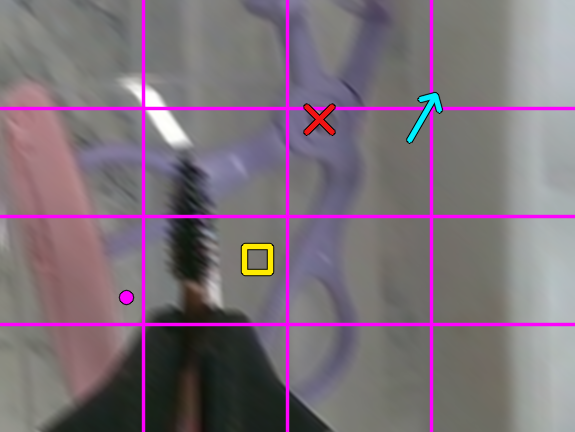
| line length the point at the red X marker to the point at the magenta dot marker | 17.5 centimeters |
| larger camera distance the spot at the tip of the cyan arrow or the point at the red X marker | the point at the red X marker |
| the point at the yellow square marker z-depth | 21.2 centimeters |
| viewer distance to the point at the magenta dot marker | 34.1 centimeters |
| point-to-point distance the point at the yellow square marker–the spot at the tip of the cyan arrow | 7.8 centimeters |
